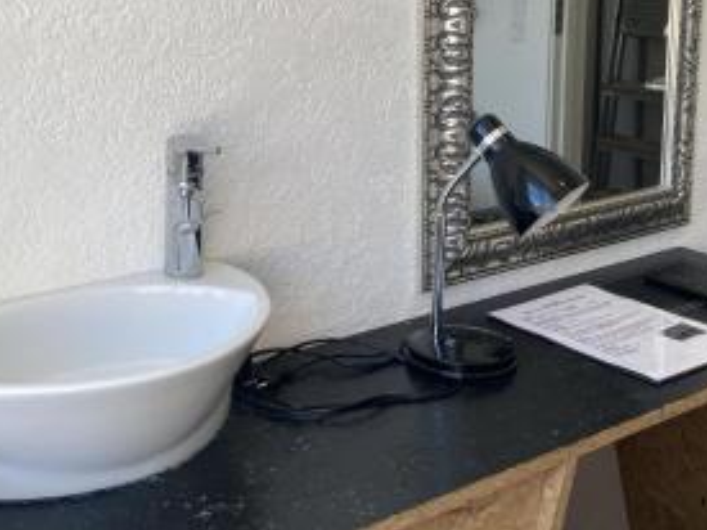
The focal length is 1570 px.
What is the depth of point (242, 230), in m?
1.64
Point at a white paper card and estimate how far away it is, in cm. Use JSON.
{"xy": [623, 333], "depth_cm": 175.0}
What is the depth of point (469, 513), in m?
1.46
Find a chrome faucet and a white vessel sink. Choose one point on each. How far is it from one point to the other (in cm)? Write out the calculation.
Chrome faucet: pixel (186, 207), depth ≈ 155.1 cm
White vessel sink: pixel (70, 387), depth ≈ 130.8 cm
Difference in the image plane ≈ 15.8 cm
Depth difference = 155.1 - 130.8 = 24.3 cm
Distance = √(difference in the image plane² + depth difference²) = √(15.8² + 24.3²) = 29.0 cm
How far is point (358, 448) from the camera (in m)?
1.50
